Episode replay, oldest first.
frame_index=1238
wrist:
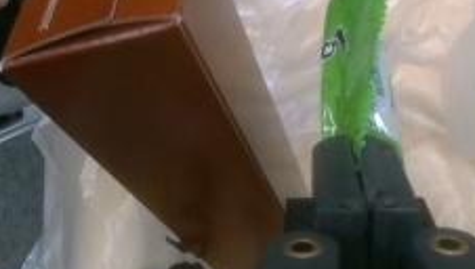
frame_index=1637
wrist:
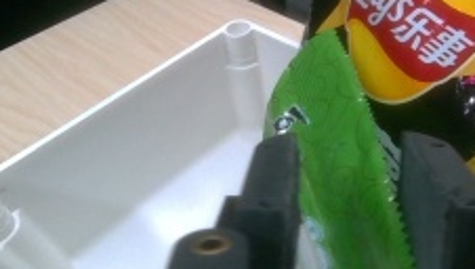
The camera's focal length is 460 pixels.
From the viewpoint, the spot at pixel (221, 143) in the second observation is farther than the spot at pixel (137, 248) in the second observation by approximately 46 millimeters.
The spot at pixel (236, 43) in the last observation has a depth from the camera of 296 millimeters.
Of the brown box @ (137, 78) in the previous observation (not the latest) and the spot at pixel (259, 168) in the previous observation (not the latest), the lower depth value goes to the brown box @ (137, 78) in the previous observation (not the latest).
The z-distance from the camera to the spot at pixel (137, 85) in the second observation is 269 millimeters.
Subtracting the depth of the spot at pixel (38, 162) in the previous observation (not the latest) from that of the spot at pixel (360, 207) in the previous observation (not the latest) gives -1274 millimeters.
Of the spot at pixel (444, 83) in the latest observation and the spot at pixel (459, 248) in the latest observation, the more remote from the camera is the spot at pixel (444, 83) in the latest observation.
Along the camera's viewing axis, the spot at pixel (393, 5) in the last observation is 144 millimeters out.
